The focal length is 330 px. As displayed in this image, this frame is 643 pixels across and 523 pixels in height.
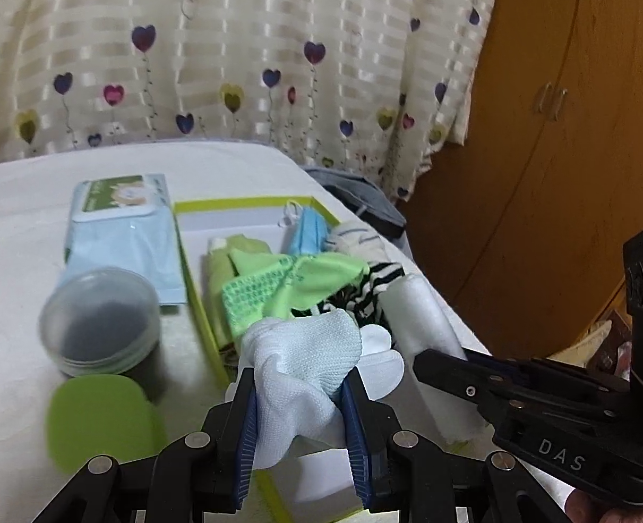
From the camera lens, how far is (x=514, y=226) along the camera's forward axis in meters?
0.82

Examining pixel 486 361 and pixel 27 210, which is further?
pixel 27 210

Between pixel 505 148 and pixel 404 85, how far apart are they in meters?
0.35

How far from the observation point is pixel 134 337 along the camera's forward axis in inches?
5.29

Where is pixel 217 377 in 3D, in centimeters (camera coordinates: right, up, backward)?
(-6.5, -7.2, -18.8)

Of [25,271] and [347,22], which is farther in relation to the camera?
[347,22]

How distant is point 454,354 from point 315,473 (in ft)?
0.33

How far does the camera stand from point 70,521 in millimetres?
37

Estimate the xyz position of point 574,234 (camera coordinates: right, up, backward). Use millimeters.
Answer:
(659, 88, -662)

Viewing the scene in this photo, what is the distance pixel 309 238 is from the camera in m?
0.28

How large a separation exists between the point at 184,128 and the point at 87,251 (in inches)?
21.88

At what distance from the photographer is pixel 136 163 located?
0.41 meters

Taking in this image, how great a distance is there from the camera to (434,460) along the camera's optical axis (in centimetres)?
6.5

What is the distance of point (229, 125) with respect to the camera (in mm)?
727

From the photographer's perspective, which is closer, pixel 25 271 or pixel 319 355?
pixel 319 355

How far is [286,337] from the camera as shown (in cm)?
11.8

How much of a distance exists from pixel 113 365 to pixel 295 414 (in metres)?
0.09
